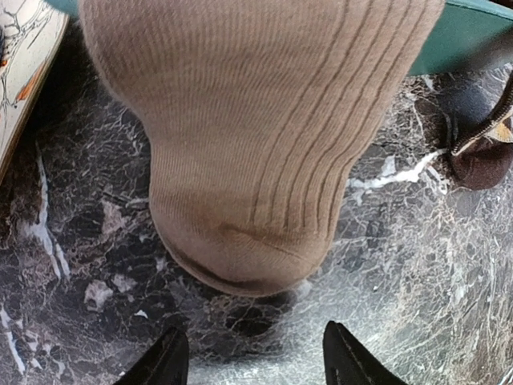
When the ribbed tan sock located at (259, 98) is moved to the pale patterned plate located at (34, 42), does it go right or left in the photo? Left
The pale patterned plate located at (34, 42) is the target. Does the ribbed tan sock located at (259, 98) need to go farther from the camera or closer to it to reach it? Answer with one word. Farther
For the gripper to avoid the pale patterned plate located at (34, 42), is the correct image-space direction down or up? Down
